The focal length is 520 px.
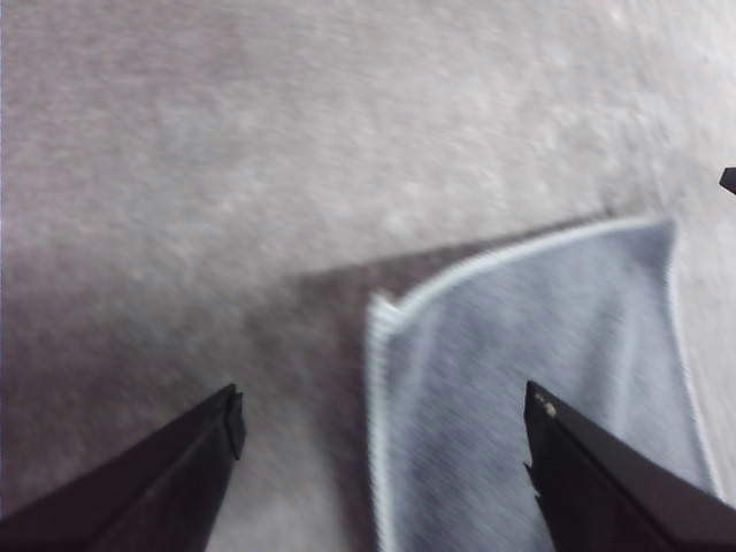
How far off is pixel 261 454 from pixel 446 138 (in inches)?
5.55

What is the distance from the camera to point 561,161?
27.3 cm

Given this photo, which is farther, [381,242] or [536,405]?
[381,242]

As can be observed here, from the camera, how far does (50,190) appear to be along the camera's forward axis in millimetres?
116

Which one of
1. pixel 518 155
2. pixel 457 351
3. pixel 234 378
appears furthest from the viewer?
pixel 518 155

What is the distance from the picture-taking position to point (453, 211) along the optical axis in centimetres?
20.8

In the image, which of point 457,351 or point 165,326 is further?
point 457,351

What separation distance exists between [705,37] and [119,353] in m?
0.597

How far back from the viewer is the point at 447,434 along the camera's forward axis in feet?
0.594

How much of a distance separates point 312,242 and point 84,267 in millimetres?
62

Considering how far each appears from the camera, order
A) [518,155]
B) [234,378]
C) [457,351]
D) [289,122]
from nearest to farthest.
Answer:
[234,378]
[289,122]
[457,351]
[518,155]

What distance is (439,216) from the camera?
20.1 centimetres

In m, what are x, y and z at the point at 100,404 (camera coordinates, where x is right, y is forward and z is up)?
(-0.061, 0.114, -0.028)

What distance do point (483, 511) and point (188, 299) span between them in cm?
12.6

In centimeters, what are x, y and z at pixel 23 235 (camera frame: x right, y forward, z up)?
(-7.6, 11.1, 0.9)

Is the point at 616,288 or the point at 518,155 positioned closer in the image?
the point at 518,155

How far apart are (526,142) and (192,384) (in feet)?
0.636

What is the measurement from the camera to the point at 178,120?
14.0cm

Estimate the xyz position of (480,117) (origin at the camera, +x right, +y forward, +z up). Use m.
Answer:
(0.043, 0.233, 0.070)

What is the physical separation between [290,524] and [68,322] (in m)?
0.074

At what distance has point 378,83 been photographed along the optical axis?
0.194 metres

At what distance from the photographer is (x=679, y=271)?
350mm

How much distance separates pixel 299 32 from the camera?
0.570 feet
